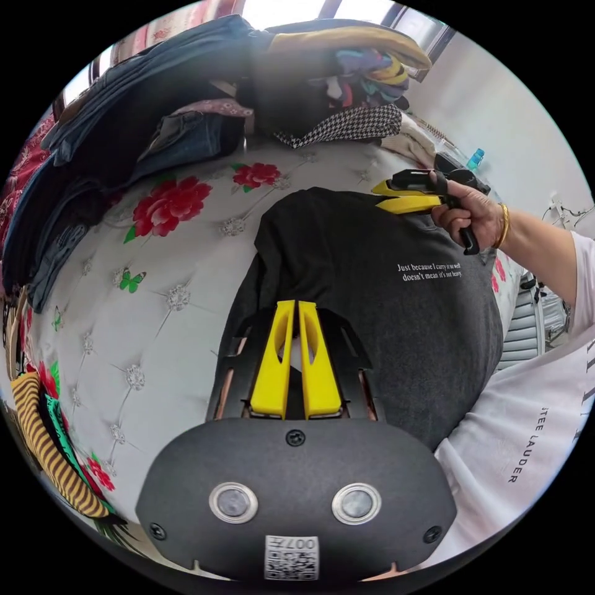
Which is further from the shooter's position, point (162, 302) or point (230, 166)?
point (230, 166)

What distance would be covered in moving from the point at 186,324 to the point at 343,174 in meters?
0.434

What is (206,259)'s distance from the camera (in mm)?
233

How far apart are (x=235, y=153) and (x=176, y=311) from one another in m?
0.371

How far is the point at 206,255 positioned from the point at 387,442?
0.923 feet

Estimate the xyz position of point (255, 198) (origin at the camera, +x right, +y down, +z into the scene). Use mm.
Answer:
(-81, -184, 276)

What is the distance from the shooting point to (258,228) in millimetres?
261

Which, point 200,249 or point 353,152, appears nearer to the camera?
point 200,249

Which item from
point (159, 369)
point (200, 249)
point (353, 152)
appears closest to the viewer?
point (159, 369)

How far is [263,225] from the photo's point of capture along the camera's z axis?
246 mm

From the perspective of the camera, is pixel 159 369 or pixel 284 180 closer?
pixel 159 369

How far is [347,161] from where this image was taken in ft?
1.172

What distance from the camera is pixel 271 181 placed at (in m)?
0.294

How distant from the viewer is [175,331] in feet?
0.656

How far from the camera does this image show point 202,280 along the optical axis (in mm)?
225

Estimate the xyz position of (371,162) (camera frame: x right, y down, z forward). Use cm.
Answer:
(20.6, -40.1, 38.2)

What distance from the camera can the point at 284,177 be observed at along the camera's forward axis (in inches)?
11.87

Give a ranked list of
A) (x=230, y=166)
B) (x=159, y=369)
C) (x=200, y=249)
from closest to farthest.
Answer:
1. (x=159, y=369)
2. (x=200, y=249)
3. (x=230, y=166)

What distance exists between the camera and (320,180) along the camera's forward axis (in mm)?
316

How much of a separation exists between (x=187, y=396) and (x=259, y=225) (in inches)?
10.44

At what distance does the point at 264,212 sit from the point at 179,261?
0.503ft

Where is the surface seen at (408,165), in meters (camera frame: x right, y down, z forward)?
(0.391, -0.487, 0.438)

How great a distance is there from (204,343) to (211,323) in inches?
1.07
